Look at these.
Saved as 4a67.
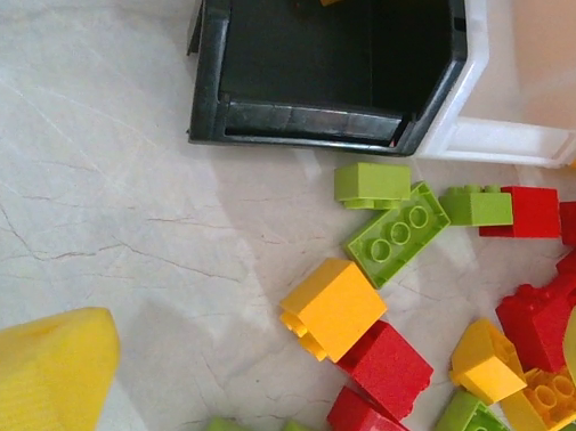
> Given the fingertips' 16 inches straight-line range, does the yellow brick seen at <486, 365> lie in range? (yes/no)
Yes
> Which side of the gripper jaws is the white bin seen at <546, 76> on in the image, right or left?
right
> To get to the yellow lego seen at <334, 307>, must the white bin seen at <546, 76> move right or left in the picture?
left
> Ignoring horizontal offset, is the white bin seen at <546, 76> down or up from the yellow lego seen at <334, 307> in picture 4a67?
up
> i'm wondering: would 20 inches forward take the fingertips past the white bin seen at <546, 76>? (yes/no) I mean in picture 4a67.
Yes
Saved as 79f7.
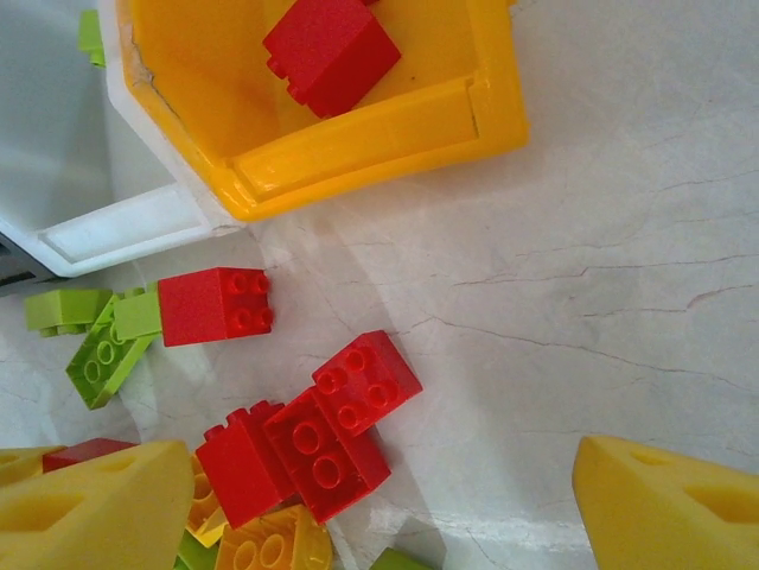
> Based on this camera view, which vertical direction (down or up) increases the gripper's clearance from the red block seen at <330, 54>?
down
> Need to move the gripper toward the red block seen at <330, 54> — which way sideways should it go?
left
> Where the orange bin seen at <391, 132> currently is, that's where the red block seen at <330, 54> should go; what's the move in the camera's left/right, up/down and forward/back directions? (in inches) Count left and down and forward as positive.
[-0.9, +1.4, -0.6]
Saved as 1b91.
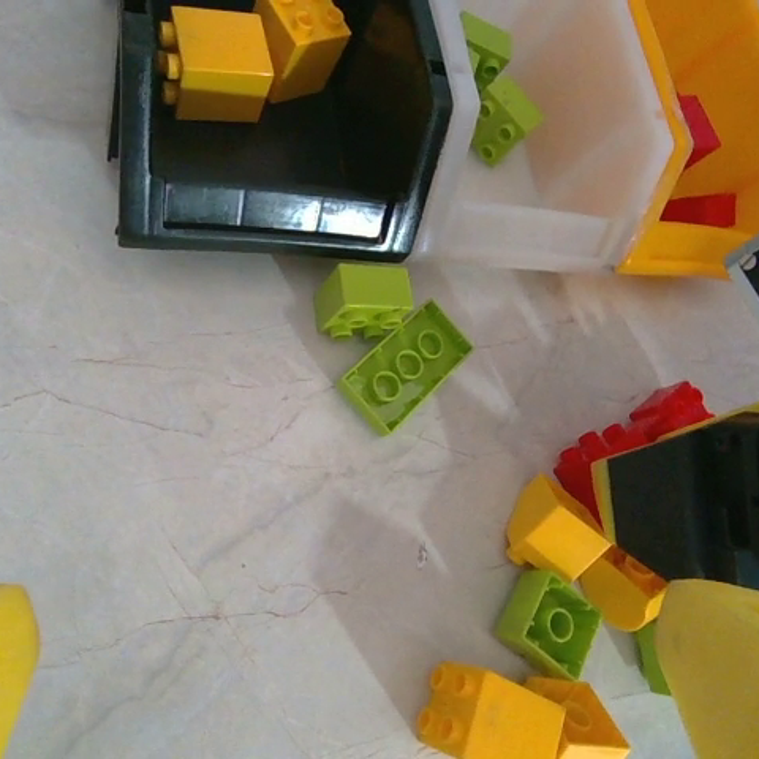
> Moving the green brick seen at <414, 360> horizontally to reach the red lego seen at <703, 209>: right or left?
right
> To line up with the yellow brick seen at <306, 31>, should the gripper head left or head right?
left
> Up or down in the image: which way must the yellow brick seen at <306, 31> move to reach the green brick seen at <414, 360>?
down
